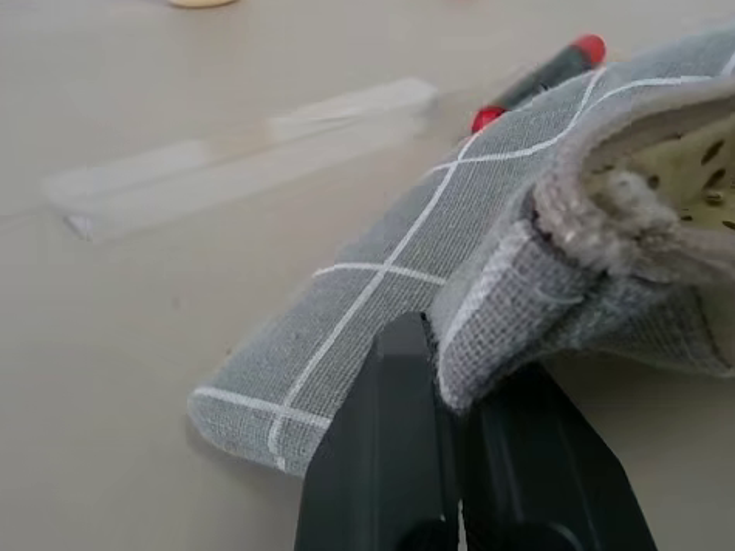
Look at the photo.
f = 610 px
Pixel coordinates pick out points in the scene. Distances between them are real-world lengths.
The Euclidean distance from point (x=474, y=163) to point (x=661, y=342) measures 69 mm.
The distance of point (x=81, y=314) from point (x=144, y=25) is about 328 mm.
Point (x=144, y=25) sits 428 mm from the camera.
Seen from the camera, of point (x=661, y=342) and point (x=474, y=163) the further one is point (x=474, y=163).
Comparing point (x=409, y=294) with point (x=81, y=314), the object at greater depth is point (x=81, y=314).
Measured from the camera, point (x=188, y=0) is 450 mm away.
The Euclidean distance from point (x=511, y=308) to point (x=409, y=294) measures 52 mm.
